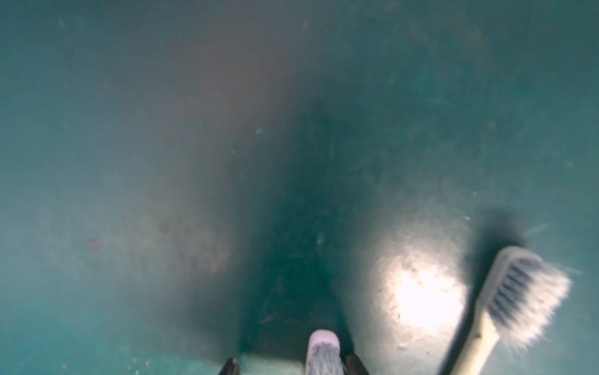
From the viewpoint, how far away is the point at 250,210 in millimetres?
80

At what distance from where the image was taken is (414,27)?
0.217 ft

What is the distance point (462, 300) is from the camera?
0.083 meters

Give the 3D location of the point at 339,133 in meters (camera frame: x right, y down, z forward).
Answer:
(0.010, -0.013, 0.073)

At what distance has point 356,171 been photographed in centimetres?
7.5

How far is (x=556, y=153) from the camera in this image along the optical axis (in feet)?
0.233

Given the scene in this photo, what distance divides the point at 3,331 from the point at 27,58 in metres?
0.098

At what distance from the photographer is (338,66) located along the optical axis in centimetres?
6.9

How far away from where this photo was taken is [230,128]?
0.074m

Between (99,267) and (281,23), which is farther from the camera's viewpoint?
(99,267)

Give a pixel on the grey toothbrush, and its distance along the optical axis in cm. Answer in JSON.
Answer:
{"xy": [486, 333], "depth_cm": 8.2}

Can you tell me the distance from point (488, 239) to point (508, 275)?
0.010 metres

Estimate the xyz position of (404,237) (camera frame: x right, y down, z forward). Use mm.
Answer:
(30, 14, 79)

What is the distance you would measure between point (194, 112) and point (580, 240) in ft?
0.358

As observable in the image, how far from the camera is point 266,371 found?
3.72 inches

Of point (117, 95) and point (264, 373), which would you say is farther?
point (264, 373)

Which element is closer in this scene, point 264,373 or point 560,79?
point 560,79

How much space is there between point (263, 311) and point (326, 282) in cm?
2.3

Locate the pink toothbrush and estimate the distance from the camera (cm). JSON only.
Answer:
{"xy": [321, 368], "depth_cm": 8.3}
